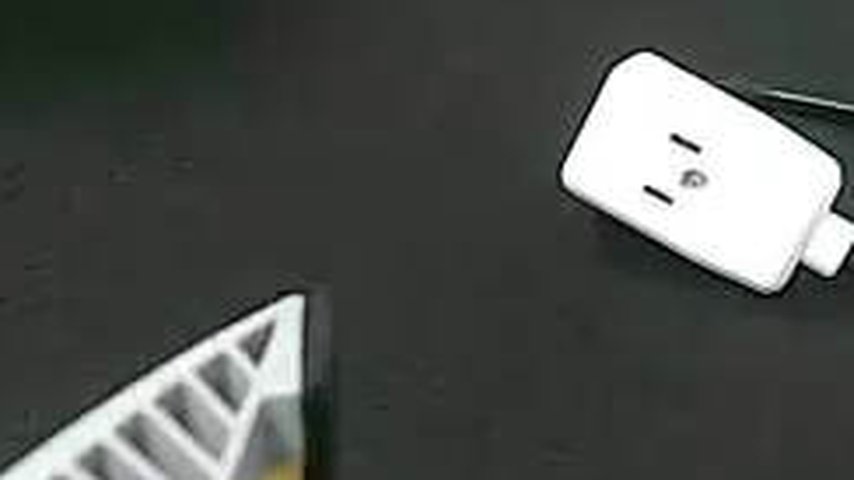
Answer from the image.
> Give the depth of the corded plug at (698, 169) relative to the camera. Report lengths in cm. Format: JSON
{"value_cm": 28.4}
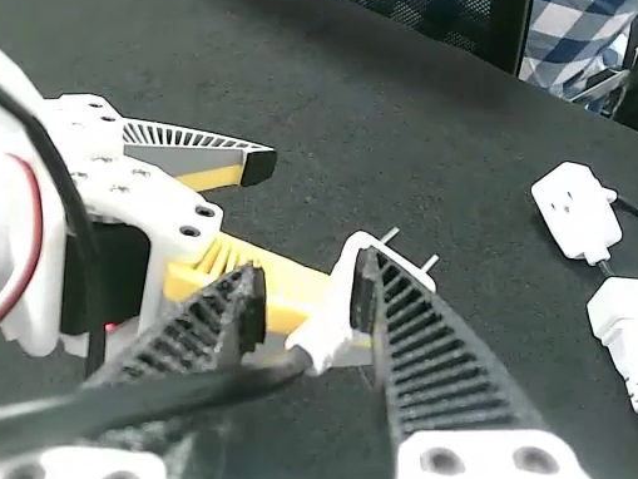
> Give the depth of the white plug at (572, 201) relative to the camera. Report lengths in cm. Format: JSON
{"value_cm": 30.4}
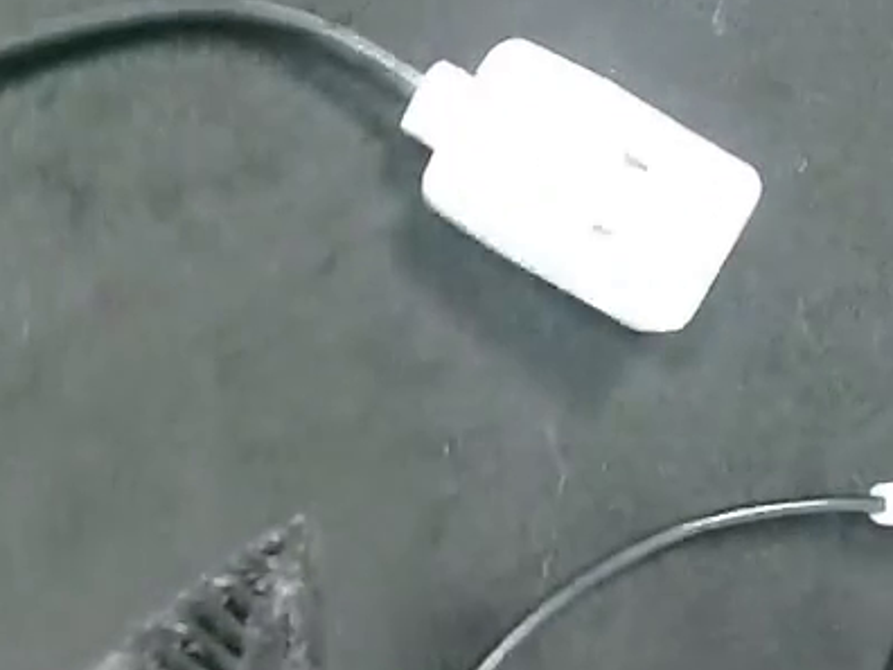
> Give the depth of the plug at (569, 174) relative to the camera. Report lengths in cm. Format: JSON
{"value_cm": 16.9}
